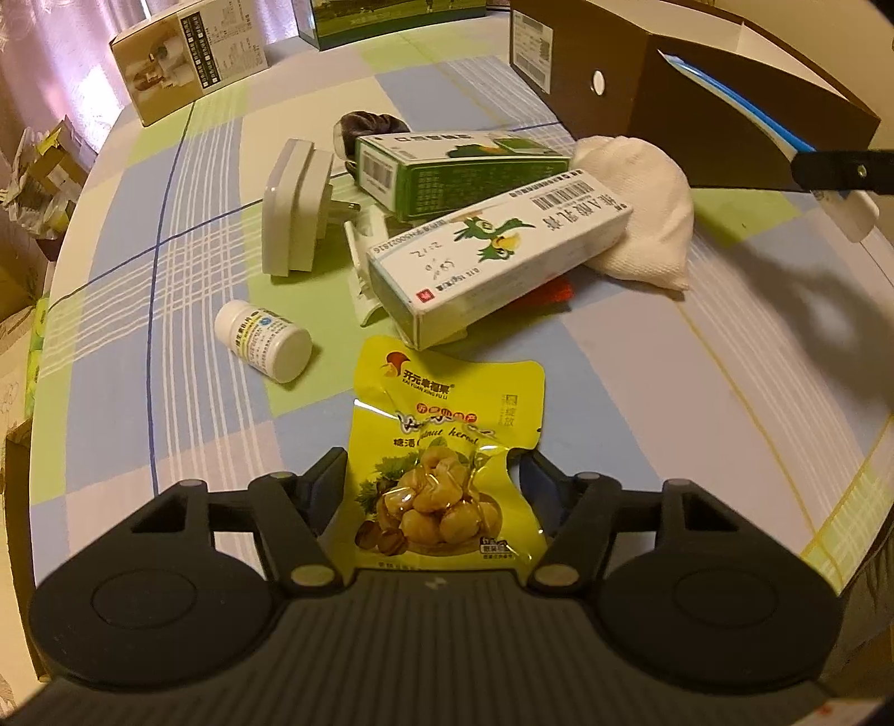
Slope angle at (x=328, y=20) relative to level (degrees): 89 deg
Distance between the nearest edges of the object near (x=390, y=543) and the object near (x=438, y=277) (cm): 7 cm
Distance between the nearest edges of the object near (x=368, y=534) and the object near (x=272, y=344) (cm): 8 cm
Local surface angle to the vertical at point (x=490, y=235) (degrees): 85 deg
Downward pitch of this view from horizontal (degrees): 61 deg
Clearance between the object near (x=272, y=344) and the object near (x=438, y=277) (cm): 4 cm
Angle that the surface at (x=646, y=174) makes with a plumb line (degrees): 50 deg
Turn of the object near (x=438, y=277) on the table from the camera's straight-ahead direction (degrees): 58 deg
